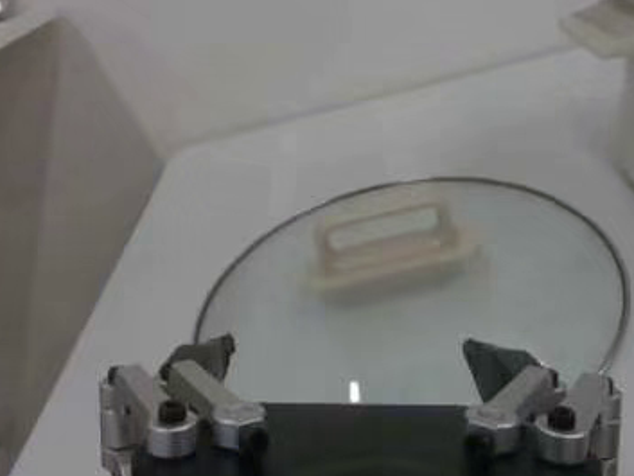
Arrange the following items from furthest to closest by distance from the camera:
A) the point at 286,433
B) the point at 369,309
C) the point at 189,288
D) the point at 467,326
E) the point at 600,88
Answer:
the point at 600,88, the point at 189,288, the point at 369,309, the point at 467,326, the point at 286,433

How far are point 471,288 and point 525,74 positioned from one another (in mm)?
356

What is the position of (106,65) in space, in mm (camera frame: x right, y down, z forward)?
(-247, -203, 688)

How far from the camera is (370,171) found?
1.797 feet

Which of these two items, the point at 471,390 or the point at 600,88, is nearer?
the point at 471,390

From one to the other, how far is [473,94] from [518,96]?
49 mm

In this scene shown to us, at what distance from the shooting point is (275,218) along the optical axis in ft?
1.72

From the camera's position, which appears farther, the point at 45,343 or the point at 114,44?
the point at 45,343

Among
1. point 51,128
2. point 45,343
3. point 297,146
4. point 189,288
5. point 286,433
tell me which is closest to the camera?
point 286,433

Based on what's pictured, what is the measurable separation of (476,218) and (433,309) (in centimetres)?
10.1

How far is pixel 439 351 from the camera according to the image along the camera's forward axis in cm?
34.6

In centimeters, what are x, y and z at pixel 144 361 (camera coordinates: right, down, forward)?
(-11.6, 8.3, 40.7)

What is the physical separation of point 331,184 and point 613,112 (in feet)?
0.86

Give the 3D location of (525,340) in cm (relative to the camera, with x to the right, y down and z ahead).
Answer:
(11.8, 5.7, 33.5)

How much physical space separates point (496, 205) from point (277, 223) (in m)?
0.18

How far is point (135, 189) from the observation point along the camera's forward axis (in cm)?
77.7

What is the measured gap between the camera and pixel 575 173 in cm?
45.7

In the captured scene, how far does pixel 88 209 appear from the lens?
2.608 feet

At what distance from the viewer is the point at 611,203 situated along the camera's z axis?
1.361 feet

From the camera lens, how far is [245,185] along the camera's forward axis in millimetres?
591

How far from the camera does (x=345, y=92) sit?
2.300 feet

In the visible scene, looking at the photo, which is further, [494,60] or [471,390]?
[494,60]

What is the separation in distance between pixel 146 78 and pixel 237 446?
2.055 feet
